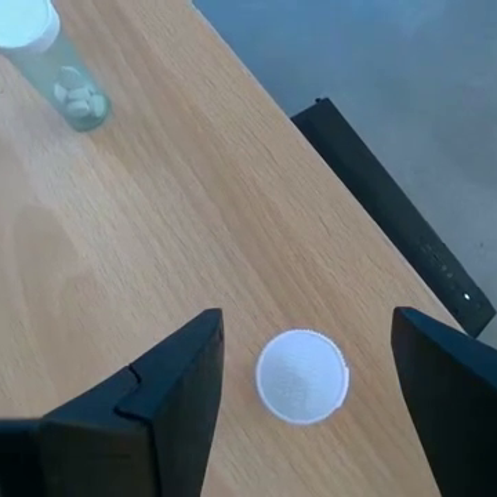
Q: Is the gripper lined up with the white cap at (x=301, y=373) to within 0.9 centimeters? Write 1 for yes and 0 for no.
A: 0
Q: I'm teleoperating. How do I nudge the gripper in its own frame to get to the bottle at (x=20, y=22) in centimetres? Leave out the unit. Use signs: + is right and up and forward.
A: (-10.1, 7.6, 8.1)
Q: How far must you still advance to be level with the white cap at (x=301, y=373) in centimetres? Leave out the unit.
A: 1.1
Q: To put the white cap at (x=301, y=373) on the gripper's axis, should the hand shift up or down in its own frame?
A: down
